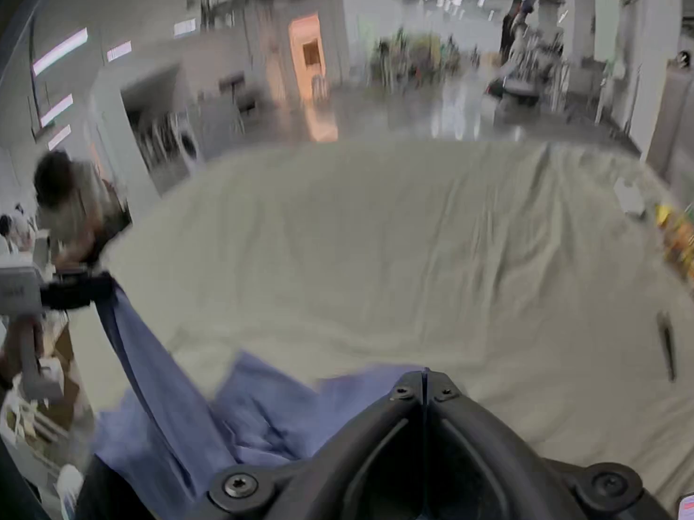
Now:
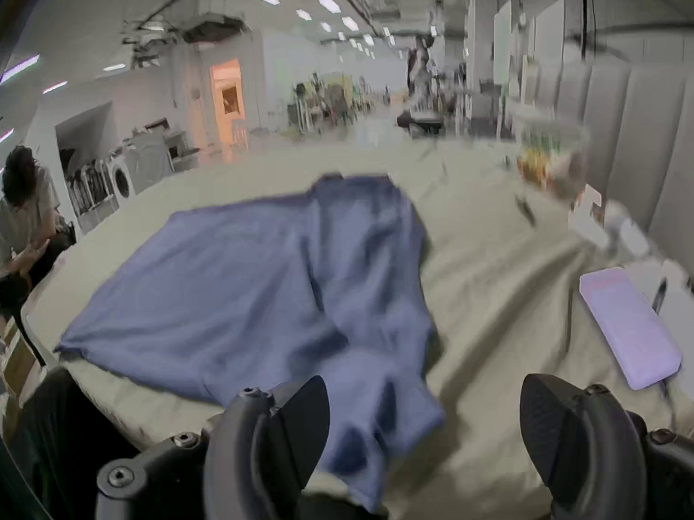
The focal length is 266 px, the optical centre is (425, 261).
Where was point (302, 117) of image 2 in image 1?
[386, 75]
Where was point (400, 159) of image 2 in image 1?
[505, 180]
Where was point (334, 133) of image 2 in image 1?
[420, 92]
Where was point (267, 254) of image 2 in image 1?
[308, 384]
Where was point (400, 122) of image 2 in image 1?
[491, 90]
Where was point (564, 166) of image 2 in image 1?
out of view
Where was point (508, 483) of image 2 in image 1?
out of view
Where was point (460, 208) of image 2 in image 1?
[589, 331]
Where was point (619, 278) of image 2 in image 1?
out of view
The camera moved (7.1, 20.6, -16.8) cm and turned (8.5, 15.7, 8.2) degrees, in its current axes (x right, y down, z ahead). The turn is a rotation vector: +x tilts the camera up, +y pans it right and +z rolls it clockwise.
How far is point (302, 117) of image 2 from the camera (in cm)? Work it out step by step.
Same point in image 1: (386, 75)
Lens distortion: too large to triangulate
Depth ≈ 524.2 cm
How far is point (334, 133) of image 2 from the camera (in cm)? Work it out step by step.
Same point in image 1: (420, 92)
Lens distortion: too large to triangulate
Depth ≈ 451.5 cm
